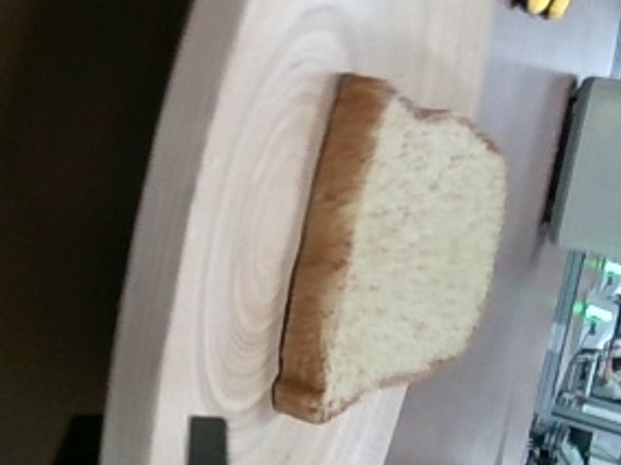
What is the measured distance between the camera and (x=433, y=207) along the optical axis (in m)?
0.335

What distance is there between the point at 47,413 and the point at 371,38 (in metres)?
0.159

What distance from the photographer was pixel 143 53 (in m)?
0.209

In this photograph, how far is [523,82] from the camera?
800mm

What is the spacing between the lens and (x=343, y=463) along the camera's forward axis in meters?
0.350

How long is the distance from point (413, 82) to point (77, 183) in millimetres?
166

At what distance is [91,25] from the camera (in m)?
0.185

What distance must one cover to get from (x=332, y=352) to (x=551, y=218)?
103.8cm

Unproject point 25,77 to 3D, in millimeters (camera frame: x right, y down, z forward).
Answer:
(-59, -32, 169)

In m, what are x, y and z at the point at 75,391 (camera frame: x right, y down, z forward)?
(-0.060, 0.041, 0.215)

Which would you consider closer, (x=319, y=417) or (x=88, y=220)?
(x=88, y=220)

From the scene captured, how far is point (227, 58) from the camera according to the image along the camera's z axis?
0.125 metres

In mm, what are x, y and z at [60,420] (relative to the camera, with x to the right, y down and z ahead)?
(-63, 47, 211)

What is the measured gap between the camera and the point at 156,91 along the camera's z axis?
0.218 m

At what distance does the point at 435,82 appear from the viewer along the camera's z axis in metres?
0.339

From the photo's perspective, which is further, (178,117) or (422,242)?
(422,242)

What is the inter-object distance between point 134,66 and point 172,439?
0.317 feet

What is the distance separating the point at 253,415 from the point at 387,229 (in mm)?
80

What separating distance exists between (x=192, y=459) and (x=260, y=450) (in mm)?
140

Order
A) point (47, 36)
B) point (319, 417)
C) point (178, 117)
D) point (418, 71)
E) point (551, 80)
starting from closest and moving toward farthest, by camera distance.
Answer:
point (178, 117), point (47, 36), point (319, 417), point (418, 71), point (551, 80)

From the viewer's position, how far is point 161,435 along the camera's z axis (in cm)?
12.7

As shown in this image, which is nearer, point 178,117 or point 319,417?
point 178,117

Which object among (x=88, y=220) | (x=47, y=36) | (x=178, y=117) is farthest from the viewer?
(x=88, y=220)
